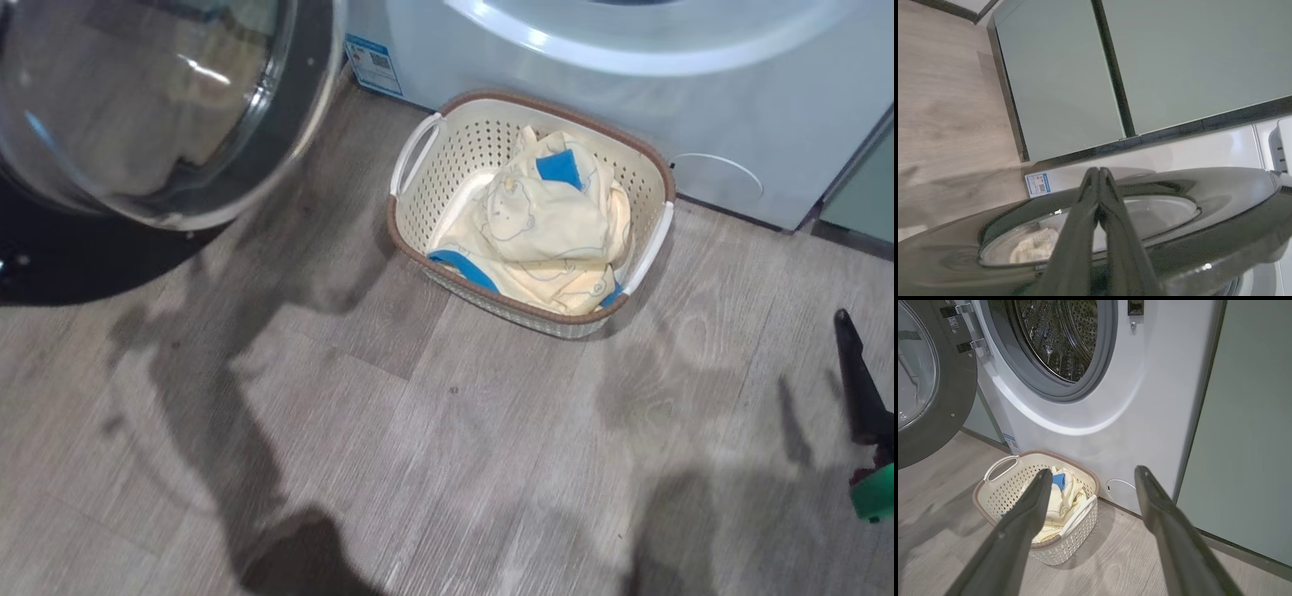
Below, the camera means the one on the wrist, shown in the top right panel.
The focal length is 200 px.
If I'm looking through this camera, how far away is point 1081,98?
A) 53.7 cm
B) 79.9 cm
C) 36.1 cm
A
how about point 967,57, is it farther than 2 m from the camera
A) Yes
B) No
B
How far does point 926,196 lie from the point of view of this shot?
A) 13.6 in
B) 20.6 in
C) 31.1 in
B
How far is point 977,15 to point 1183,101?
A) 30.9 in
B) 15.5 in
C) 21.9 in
A
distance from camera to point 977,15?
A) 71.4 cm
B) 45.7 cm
A
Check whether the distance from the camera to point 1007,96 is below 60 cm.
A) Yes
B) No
B
